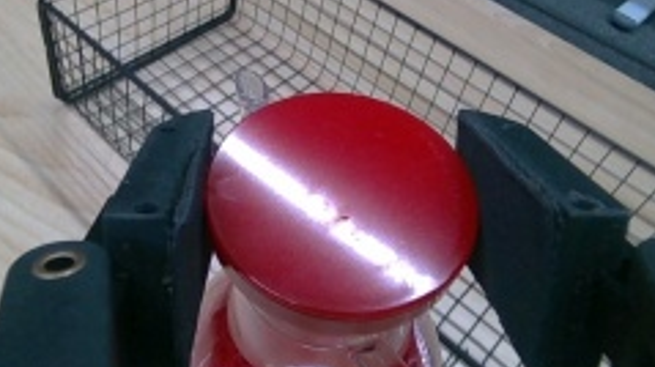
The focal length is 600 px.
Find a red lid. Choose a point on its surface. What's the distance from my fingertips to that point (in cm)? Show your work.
Where the fingertips would meet: pixel (325, 149), depth ≈ 11.2 cm
Red lid: pixel (341, 198), depth ≈ 8.0 cm
Ahead = object depth - fingertip depth = 8.0 - 11.2 = -3.2 cm
Right of the fingertips ≈ 0.0 cm
Down from the fingertips ≈ 0.5 cm
Total distance = sqrt(ahead^2 + right^2 + down^2) = sqrt((-3.2)^2 + 0.0^2 + 0.5^2) = 3.2 cm
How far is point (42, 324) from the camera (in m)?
0.056
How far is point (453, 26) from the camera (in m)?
0.460
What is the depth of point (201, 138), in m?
0.089
